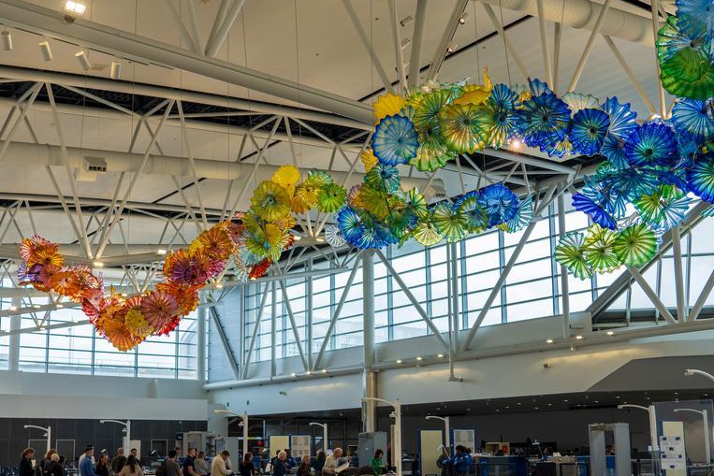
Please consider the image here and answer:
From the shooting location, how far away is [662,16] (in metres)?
18.4

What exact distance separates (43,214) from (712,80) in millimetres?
30038

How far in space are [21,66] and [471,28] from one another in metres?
9.81

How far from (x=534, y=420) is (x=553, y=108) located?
37.7m

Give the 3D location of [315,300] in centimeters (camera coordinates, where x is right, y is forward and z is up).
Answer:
(-214, 4881, -329)

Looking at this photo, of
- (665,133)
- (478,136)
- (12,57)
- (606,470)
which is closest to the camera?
(665,133)

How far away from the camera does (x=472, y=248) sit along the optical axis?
1560 inches

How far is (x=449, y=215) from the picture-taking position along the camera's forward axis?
12.1 metres

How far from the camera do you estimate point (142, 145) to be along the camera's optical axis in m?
26.8

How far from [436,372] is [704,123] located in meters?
31.2

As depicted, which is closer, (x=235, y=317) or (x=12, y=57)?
(x=12, y=57)

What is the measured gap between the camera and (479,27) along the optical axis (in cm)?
2025

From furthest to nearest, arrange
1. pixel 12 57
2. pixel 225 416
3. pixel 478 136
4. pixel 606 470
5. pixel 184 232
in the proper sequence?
pixel 225 416, pixel 184 232, pixel 606 470, pixel 12 57, pixel 478 136

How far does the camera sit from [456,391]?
124 feet

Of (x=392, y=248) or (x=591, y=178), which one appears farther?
(x=392, y=248)

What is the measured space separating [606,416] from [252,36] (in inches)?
1197

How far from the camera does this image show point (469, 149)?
1072 cm

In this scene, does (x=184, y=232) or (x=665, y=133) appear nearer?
(x=665, y=133)

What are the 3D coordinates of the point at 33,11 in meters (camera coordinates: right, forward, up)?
(-3.82, 11.33, 2.67)

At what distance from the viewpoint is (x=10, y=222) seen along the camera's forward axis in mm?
33027

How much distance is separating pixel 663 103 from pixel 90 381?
4269 cm

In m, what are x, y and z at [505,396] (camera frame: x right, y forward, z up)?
(5.82, 35.86, -6.22)

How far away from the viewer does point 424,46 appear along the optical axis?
2092 cm
